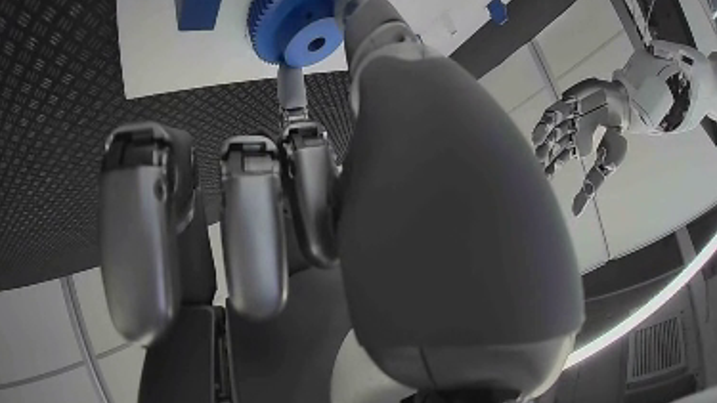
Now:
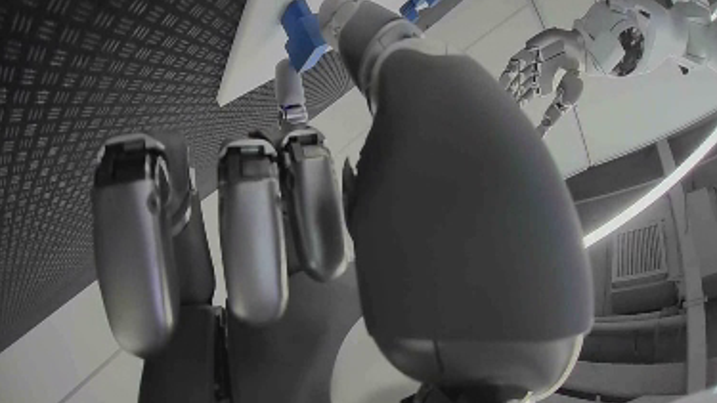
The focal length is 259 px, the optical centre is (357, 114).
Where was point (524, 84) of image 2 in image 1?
[560, 143]
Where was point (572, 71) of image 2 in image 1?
[614, 128]
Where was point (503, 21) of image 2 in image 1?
[522, 105]
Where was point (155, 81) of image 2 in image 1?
out of view
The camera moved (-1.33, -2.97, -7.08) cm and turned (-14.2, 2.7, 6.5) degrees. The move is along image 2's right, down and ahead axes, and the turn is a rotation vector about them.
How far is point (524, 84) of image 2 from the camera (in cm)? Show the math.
Match in image 1: (560, 143)
Lens distortion: too large to triangulate
Depth by eye ~ 35.6 cm
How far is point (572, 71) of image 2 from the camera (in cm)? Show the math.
Match in image 1: (614, 128)
Lens distortion: too large to triangulate
Depth by eye ~ 31.4 cm
